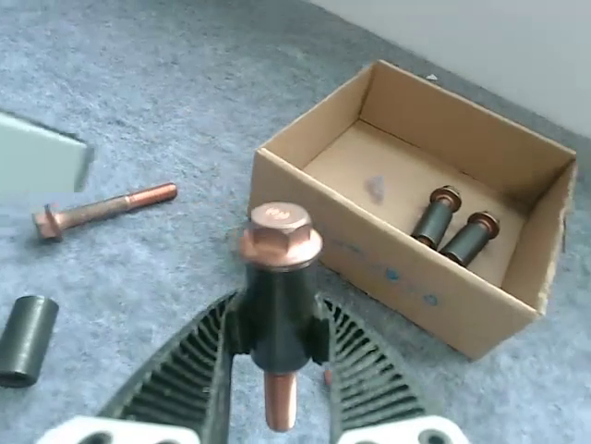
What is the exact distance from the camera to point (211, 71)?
13.80 inches

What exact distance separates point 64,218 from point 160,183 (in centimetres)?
5.9

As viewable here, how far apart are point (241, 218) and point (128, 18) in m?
0.258

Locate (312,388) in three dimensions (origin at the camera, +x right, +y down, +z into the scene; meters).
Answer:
(0.003, 0.077, 0.193)

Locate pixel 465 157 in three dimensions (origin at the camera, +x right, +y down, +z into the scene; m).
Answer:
(0.119, -0.048, 0.310)

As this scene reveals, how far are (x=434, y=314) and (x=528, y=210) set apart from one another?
0.472ft

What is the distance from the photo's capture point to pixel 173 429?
6.8cm

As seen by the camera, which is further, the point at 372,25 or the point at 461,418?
the point at 372,25

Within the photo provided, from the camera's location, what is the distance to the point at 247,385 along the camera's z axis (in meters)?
0.189

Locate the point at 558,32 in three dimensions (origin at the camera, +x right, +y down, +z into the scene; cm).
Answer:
(21.8, -16.4, 35.9)

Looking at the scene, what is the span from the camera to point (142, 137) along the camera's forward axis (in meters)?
0.283

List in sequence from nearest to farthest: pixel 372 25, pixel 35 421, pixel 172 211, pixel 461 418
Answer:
pixel 35 421 < pixel 461 418 < pixel 172 211 < pixel 372 25

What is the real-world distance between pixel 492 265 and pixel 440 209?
4.8cm

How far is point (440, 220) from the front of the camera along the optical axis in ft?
0.837

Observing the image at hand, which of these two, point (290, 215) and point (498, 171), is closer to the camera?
point (290, 215)

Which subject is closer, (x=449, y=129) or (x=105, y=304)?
(x=105, y=304)

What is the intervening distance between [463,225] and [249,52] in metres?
0.245

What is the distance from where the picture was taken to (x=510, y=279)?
24.4 centimetres

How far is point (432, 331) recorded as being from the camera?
22.0cm

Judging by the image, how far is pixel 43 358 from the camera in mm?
175

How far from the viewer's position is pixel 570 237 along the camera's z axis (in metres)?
0.295

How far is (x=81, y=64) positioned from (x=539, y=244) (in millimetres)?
346

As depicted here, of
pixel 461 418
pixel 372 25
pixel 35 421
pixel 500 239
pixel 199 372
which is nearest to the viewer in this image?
pixel 199 372
